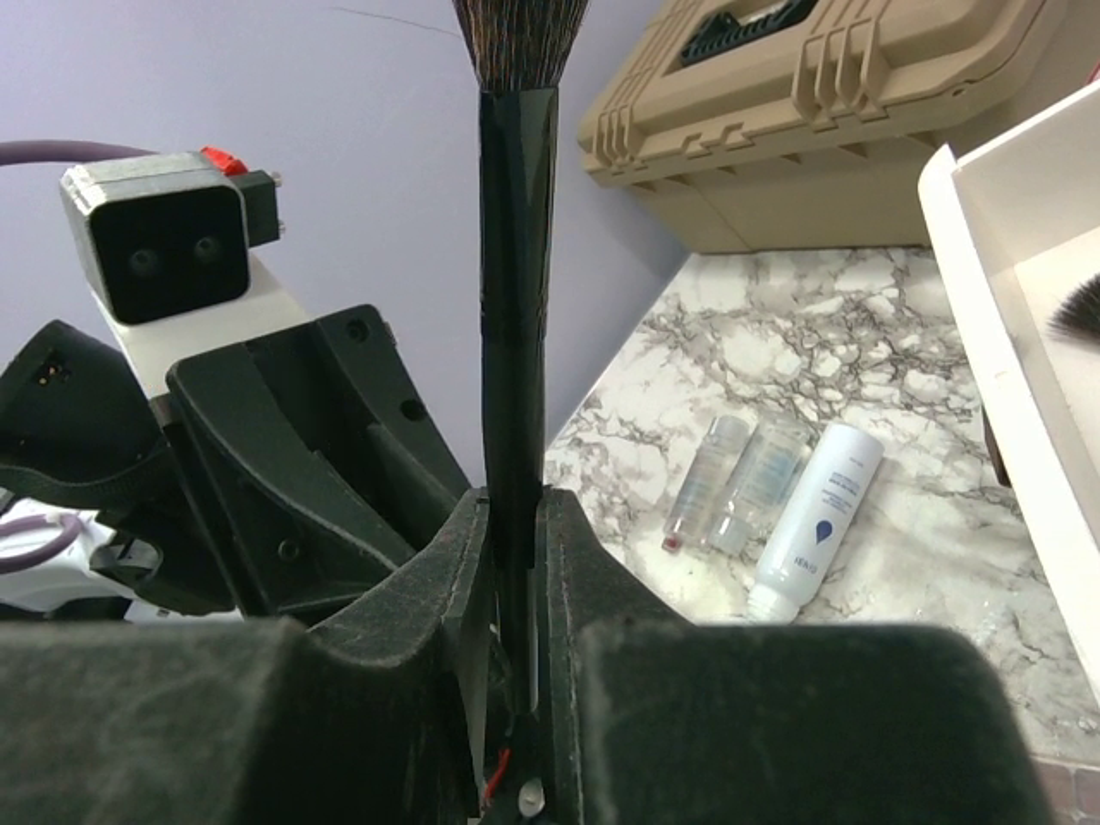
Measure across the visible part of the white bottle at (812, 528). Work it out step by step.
True span ≈ 4.2 cm
Edge pixels: (783, 514), (840, 542)
Apparent span = √((840 - 783)² + (542 - 514)²) = 64 px
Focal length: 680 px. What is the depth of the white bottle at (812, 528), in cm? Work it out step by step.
Distance = focal length · true span / apparent span = 680 · 4.2 / 64 = 44.6 cm
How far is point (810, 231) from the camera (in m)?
0.639
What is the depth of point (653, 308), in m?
0.832
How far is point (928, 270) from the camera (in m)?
0.558
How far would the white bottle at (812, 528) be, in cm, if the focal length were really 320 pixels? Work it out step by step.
Distance = focal length · true span / apparent span = 320 · 4.2 / 64 = 21.0 cm
